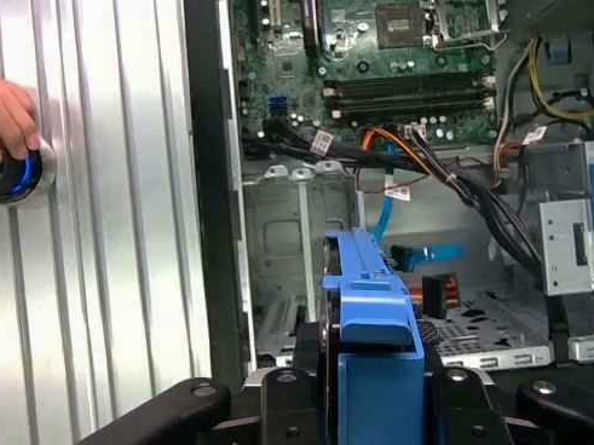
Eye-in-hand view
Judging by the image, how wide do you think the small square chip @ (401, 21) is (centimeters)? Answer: 4.2 cm.
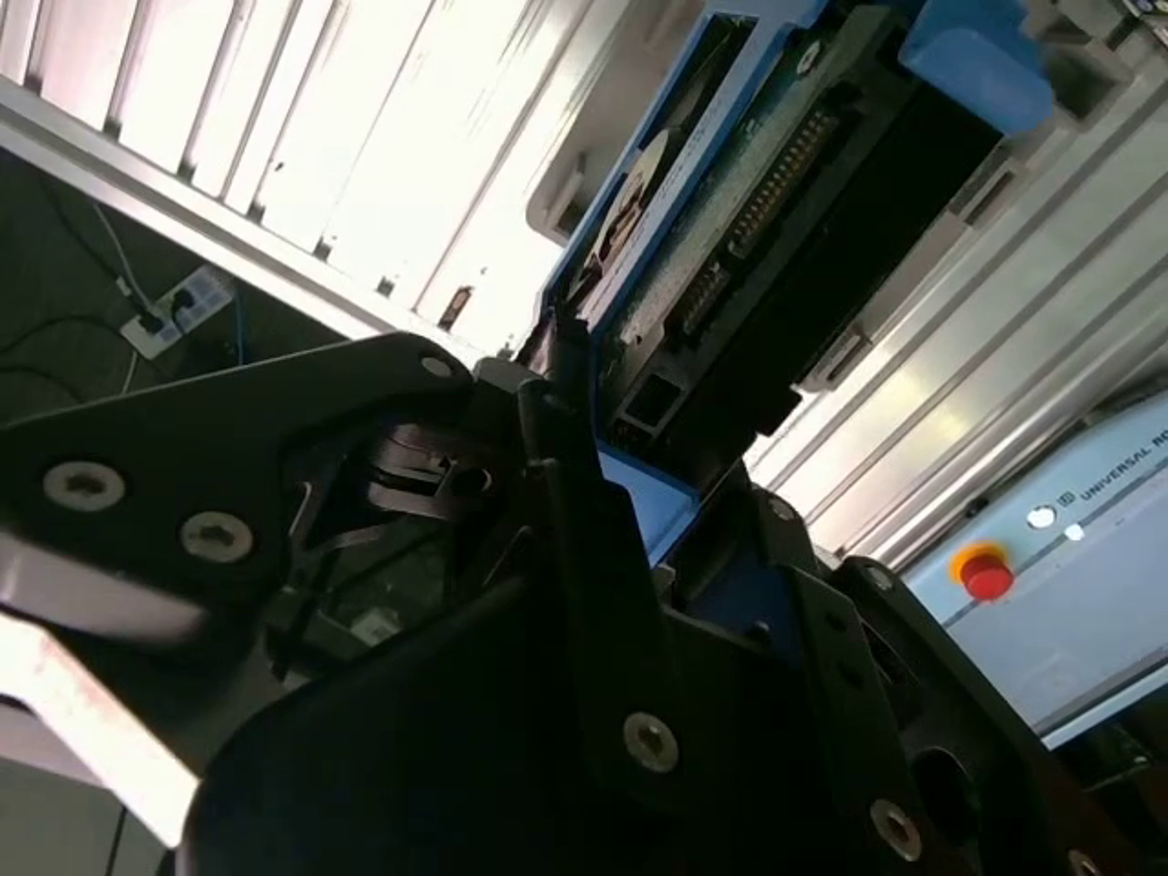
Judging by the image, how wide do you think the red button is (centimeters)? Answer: 2.8 cm.
